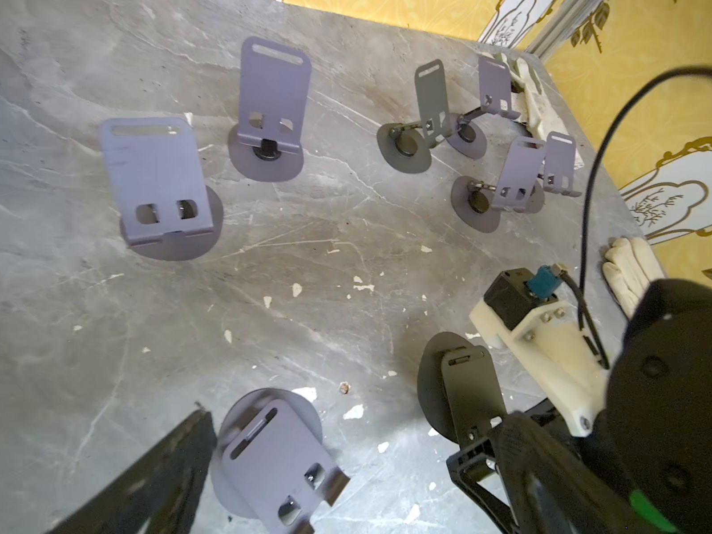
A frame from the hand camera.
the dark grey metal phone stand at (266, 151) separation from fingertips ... 29.0 cm
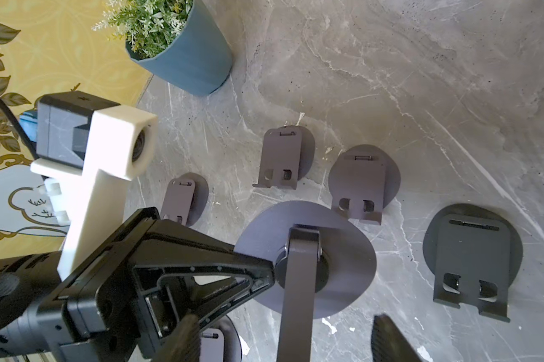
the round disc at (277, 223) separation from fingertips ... 7.4 cm
